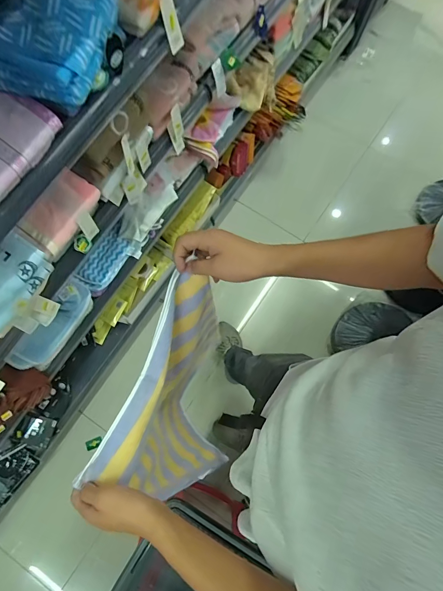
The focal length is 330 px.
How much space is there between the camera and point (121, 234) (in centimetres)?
108.2

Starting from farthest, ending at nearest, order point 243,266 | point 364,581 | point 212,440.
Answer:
point 212,440
point 243,266
point 364,581

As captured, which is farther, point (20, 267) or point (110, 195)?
point (110, 195)

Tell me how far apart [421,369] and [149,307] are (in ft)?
3.98

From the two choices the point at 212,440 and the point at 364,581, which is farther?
the point at 212,440

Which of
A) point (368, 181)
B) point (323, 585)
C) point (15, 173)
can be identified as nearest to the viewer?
point (323, 585)

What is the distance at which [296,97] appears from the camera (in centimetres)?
187.1

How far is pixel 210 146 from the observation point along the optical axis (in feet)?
4.11

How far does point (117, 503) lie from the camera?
33.6cm

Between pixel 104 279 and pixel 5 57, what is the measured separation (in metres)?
0.61

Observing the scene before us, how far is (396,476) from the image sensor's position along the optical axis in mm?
228

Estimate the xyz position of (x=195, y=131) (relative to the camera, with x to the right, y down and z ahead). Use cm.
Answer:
(-10.5, -54.2, 124.7)

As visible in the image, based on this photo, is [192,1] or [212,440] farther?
[212,440]

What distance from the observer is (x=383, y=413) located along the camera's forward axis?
28.2 cm

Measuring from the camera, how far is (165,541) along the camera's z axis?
1.074 feet

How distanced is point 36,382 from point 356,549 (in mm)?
960

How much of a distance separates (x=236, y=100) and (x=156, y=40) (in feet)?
2.23

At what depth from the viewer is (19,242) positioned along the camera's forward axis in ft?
2.14

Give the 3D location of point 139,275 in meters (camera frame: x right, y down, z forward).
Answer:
(-0.351, -0.064, 1.373)

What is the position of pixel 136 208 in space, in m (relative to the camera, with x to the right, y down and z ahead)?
(-0.270, -0.249, 1.049)

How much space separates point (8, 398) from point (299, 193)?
1641 mm

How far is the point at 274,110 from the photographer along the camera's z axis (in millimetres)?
1638

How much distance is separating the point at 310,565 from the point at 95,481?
26.7 centimetres
